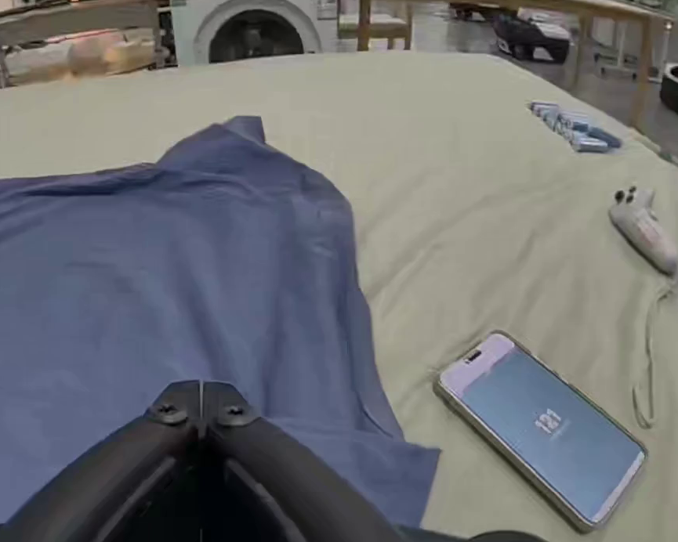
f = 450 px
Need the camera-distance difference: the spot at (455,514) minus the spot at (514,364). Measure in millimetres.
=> -80mm
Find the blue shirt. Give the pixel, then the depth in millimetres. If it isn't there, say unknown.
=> (58,323), 306mm
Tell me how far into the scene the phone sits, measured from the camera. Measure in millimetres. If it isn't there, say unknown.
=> 276mm
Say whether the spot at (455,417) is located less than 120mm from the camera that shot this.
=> No
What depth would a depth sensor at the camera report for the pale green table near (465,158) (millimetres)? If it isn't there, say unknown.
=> 581mm
